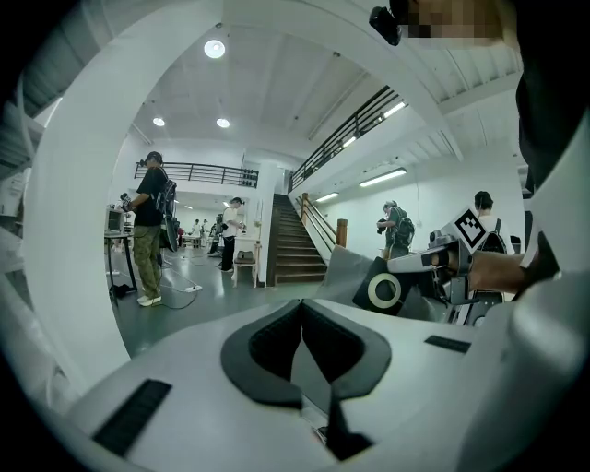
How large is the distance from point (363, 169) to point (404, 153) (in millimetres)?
926

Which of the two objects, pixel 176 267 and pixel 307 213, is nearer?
pixel 176 267

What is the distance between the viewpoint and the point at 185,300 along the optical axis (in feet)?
4.196

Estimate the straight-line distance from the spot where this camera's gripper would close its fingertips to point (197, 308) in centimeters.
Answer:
170.2

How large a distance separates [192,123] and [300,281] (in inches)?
252.66

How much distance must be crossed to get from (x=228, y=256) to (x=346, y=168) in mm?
3018

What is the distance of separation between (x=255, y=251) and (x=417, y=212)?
123.78 inches

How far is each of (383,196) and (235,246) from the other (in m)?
3.436

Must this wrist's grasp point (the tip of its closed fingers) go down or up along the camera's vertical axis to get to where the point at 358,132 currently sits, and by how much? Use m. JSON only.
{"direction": "up", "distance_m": 2.092}

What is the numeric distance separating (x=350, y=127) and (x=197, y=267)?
4608 mm

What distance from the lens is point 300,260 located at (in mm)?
2836

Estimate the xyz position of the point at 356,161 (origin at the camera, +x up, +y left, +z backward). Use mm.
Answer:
(1408, -1154, -2375)

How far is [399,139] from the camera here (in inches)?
61.83

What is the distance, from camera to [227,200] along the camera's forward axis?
521.9 centimetres

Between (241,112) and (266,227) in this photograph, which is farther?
(241,112)

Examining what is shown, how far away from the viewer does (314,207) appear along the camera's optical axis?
369.4 cm

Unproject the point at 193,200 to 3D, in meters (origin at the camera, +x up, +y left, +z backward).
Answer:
(1.447, 4.288, -4.972)

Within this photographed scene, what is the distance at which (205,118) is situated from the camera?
3.597 meters

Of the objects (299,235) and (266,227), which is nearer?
(266,227)

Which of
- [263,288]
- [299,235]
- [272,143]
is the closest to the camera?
[263,288]

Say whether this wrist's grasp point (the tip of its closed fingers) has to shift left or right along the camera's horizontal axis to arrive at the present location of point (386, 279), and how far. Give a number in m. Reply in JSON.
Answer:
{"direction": "right", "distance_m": 0.141}

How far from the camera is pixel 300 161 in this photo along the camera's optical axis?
601.5 centimetres

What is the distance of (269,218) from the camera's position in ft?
7.198

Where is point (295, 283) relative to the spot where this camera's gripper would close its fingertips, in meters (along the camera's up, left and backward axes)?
(-0.797, 0.018, -2.263)

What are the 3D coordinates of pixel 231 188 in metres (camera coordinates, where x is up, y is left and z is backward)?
(1.765, 2.423, -4.863)

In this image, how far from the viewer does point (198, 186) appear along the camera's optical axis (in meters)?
4.374

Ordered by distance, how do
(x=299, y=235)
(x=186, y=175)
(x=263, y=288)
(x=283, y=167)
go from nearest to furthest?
(x=263, y=288), (x=299, y=235), (x=186, y=175), (x=283, y=167)
